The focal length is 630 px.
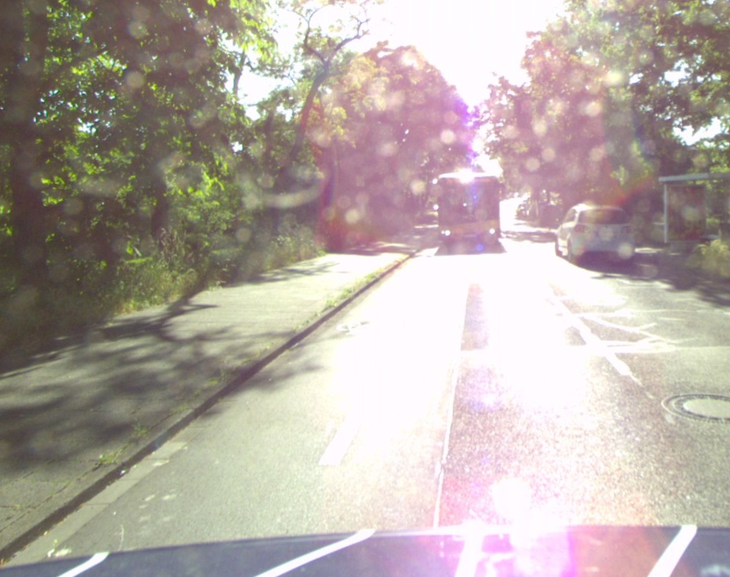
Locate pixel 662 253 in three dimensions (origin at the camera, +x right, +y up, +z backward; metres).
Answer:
(9.53, 1.06, -18.58)

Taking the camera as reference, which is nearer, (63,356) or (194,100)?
(63,356)

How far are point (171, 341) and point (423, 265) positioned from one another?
1071 centimetres

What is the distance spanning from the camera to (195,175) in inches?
503

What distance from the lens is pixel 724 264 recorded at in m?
12.2

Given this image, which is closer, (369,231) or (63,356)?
(63,356)

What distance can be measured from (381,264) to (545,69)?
13.5 meters

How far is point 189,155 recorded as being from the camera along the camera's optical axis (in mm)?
12367

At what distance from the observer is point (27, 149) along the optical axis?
10092 mm

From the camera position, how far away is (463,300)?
11257 mm

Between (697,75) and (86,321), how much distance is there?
24.1 m

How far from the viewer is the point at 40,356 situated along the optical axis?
25.8 ft

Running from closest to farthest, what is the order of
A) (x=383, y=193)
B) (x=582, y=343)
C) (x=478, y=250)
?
(x=582, y=343)
(x=478, y=250)
(x=383, y=193)

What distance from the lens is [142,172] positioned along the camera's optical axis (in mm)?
12121

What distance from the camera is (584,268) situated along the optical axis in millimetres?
15582

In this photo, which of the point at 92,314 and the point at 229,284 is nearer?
the point at 92,314

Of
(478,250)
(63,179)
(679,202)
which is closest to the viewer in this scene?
(63,179)

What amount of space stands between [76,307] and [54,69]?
433 centimetres

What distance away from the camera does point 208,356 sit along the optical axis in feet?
25.0

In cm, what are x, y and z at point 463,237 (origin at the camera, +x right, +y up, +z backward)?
(413, 204, -2493)

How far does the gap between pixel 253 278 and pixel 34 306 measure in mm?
6489

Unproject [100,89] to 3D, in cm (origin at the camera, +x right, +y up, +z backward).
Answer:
(-434, 342, -1132)

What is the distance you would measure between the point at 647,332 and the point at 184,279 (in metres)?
8.18
